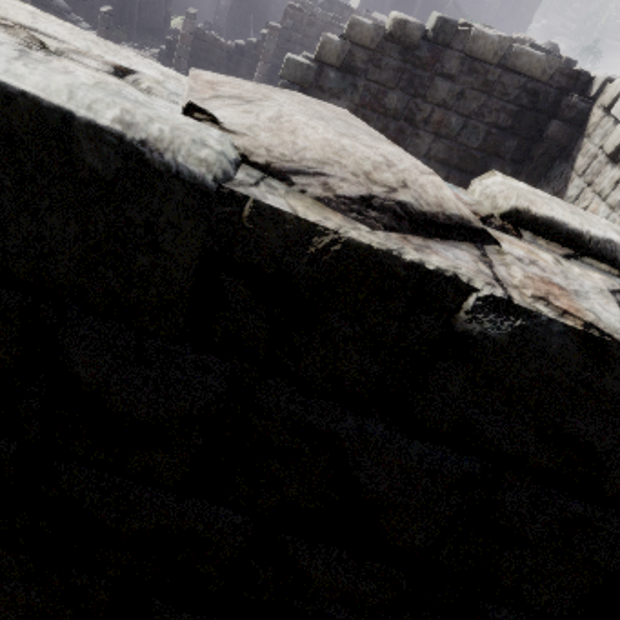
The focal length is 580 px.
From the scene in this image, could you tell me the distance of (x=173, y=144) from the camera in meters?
0.96

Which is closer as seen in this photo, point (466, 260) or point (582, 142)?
point (466, 260)

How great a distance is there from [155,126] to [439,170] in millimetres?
10184

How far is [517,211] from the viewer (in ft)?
4.87

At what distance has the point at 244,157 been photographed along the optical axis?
1.10 meters

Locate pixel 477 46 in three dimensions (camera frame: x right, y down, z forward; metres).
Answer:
(2.58, -4.02, 9.64)

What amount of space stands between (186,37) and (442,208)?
2732cm

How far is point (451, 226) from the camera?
1200mm

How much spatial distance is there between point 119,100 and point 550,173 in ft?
33.1

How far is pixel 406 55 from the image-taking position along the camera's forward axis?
9823 millimetres

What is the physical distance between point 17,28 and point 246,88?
22.0 inches

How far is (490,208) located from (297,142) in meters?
0.61

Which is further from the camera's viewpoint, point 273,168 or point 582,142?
point 582,142

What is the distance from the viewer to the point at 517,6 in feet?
244

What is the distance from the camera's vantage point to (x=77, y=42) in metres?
1.41

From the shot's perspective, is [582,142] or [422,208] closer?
[422,208]

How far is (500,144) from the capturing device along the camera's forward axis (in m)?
10.3

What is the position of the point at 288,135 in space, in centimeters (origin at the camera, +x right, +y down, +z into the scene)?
(-4, -32, 114)

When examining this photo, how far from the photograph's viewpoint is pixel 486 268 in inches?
44.7

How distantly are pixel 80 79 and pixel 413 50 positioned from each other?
9641mm

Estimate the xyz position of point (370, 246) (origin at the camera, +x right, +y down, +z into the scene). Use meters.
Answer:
(0.10, -0.10, 1.01)
